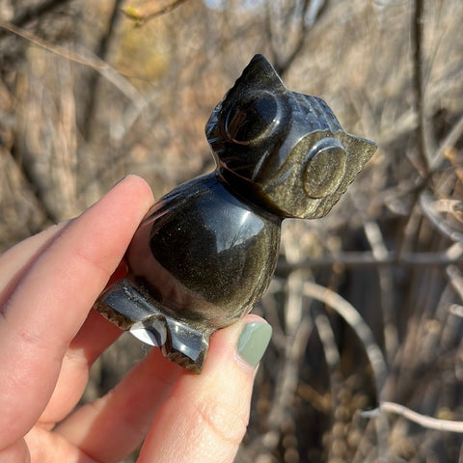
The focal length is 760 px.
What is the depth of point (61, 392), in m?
0.24
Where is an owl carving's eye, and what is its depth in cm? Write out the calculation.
Pixel: (324, 168)
Endpoints: (315, 197), (333, 138)
Size in pixels = sqrt((333 - 315)^2 + (197 - 138)^2) = 62 px
Real size ≈ 1.4 cm
Distance = focal length * real size / size in pixels = 760 * 1.4 / 62 = 17.2 cm
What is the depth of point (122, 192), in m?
0.20
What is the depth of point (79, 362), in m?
0.24
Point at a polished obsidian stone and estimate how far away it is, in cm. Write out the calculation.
Pixel: (231, 214)
Endpoints: (142, 339), (318, 98)
Size in pixels = sqrt((318 - 142)^2 + (339 - 98)^2) = 298 px
Real size ≈ 7.2 cm
Distance = focal length * real size / size in pixels = 760 * 7.2 / 298 = 18.4 cm
